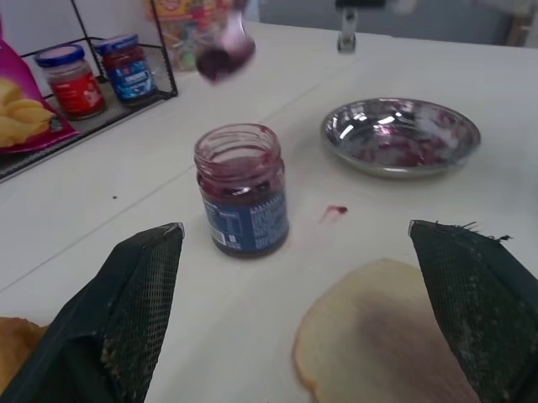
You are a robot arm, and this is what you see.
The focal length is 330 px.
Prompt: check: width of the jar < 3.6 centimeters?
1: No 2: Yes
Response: 1

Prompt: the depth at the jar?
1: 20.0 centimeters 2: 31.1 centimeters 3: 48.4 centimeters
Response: 1

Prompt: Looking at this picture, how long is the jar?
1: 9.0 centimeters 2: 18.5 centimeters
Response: 1

